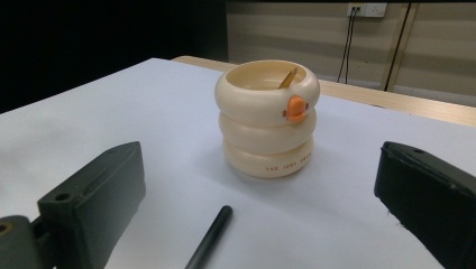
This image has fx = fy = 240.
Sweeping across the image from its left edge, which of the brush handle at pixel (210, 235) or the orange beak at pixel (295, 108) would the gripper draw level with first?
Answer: the brush handle
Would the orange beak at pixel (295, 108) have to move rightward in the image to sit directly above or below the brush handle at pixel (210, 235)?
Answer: no
